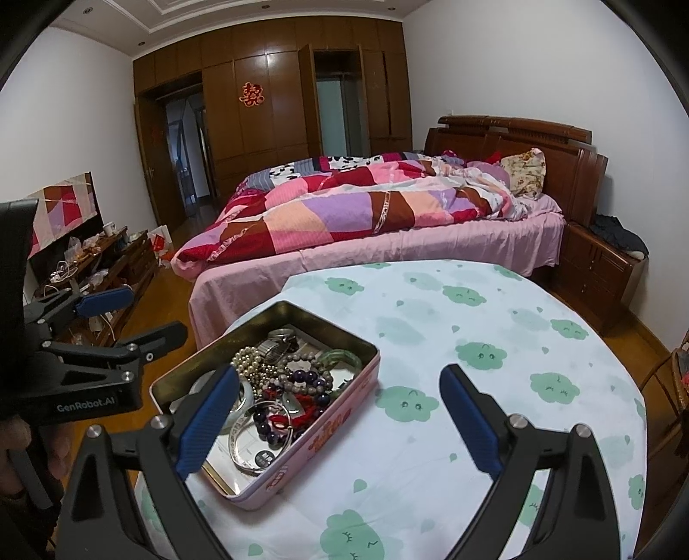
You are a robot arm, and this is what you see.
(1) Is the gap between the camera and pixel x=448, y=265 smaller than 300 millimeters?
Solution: No.
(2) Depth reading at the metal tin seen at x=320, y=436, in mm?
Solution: 204 millimeters.
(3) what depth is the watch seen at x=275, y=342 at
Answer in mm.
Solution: 294 millimeters.
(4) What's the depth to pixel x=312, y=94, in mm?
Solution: 2406 millimeters.
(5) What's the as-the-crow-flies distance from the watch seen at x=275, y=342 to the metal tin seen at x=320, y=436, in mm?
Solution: 126 millimeters.
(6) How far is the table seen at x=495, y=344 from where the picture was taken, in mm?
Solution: 292 millimeters.
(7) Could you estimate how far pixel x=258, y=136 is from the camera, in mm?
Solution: 2735 millimeters.
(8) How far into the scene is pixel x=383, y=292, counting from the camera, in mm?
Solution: 410 millimeters.
